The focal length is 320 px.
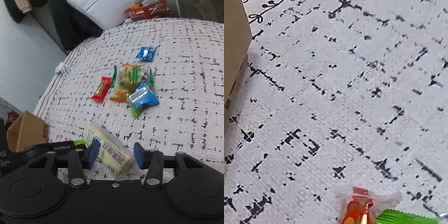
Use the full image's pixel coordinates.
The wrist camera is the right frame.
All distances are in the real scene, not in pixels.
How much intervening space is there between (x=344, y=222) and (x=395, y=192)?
44 mm

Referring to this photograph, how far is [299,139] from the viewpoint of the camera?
0.684ft

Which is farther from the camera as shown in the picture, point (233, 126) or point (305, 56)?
point (305, 56)

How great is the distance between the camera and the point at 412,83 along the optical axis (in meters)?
0.229

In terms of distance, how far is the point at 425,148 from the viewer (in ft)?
0.647

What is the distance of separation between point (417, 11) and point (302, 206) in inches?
7.86

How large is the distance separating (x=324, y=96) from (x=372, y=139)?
4.9 centimetres

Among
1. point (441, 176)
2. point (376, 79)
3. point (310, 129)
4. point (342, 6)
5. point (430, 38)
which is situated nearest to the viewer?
point (441, 176)

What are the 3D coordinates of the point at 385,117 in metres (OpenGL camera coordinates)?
(0.033, -0.004, -0.214)

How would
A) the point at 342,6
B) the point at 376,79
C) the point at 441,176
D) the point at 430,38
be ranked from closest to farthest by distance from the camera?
1. the point at 441,176
2. the point at 376,79
3. the point at 430,38
4. the point at 342,6

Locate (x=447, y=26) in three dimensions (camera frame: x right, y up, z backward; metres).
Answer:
(0.094, 0.080, -0.267)

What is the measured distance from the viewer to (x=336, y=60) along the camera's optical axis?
0.248 metres

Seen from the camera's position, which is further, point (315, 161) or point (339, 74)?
point (339, 74)

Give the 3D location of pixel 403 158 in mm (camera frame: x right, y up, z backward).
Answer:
(42, -29, -194)

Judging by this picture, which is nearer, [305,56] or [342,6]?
[305,56]

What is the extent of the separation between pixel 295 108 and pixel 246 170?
55mm

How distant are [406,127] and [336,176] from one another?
5.7 cm

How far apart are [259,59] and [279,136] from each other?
0.259ft

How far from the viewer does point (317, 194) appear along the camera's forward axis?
184 millimetres

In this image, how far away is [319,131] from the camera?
0.693 feet

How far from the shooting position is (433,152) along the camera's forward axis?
195 millimetres

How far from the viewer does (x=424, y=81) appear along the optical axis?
23.0 cm

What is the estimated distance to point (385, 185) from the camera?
0.604 feet
